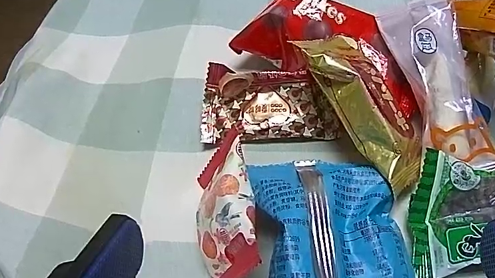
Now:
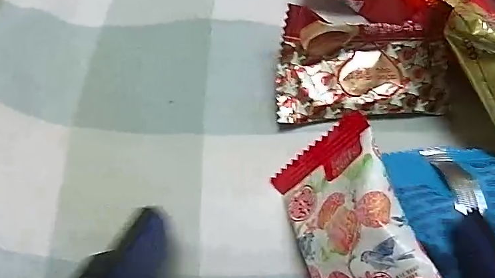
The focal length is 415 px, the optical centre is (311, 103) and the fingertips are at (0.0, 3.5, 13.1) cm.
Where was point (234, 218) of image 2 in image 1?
[163, 204]
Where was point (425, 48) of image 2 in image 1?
[309, 88]
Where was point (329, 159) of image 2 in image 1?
[218, 160]
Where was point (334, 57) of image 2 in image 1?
[241, 97]
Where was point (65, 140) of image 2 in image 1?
[69, 153]
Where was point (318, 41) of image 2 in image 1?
[228, 86]
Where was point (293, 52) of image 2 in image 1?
[214, 95]
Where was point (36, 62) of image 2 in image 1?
[57, 104]
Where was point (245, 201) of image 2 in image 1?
[173, 193]
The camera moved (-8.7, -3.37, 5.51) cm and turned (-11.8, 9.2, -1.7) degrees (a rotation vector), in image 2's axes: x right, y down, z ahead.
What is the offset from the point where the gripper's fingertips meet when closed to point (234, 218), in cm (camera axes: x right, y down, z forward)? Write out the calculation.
In image 1: (163, 204)
Lens distortion: too large to triangulate
Estimated depth: about 14.8 cm
Right of the camera: about -2.8 cm
Down from the camera: about 4.3 cm
Offset = (right, down, depth) - fingertips = (-2.8, 4.3, 14.8) - (0.0, 3.5, 13.1) = (-2.8, 0.8, 1.7) cm
Between the fingers? no
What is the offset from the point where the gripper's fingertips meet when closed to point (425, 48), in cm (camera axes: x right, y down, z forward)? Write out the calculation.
In image 1: (309, 88)
Lens distortion: small
With the camera's turn undone = (309, 88) rotated by (11.8, -9.2, 1.7) degrees = (242, -2)
Parallax in x = 242 - 425 = -183 px
Pixels from centre = 242 - 311 = -69 px
Depth = (focal length * move right - pixels from centre * move ahead) / parallax = (415 * (-8.7) - (-69) * 5.51) / (-183) = (-3610.5 - (-380.19)) / (-183) = -3230.31 / (-183) = 17.7 cm
Right of the camera = (x - centre x) * depth / focal length = (425 - 311) * 17.7 / 415 = 4.9 cm
Down from the camera = (y - centre y) * depth / focal length = (48 - 103) * 17.7 / 415 = -2.3 cm
Offset = (right, down, depth) - fingertips = (4.9, -2.3, 17.7) - (0.0, 3.5, 13.1) = (4.9, -5.8, 4.6) cm
Between the fingers? no
